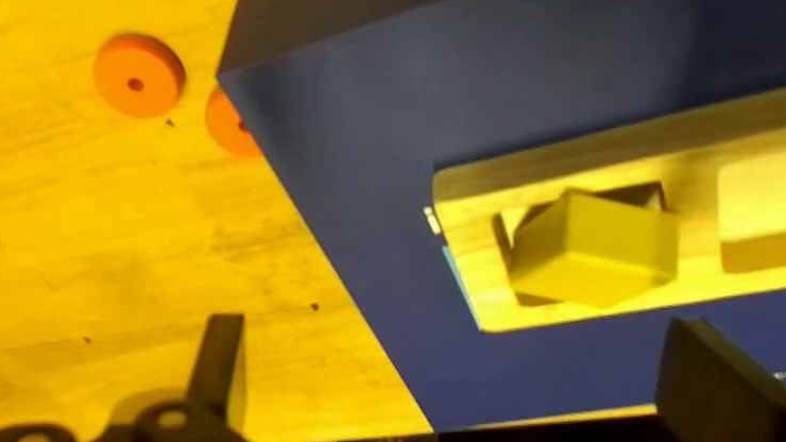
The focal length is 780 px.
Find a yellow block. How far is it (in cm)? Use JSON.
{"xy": [599, 248], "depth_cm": 17.4}
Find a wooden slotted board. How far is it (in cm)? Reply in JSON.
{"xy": [699, 220], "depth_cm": 18.7}
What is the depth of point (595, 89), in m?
0.18
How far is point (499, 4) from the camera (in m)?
0.16
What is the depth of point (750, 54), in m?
0.17
